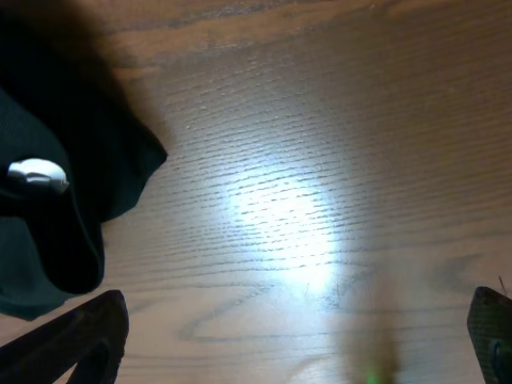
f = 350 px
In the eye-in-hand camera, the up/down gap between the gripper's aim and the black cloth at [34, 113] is 2.9 cm up.
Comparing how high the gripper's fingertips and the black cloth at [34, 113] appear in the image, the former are lower.
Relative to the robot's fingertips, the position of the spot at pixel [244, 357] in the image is lower.
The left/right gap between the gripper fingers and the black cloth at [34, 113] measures 15.4 cm left.
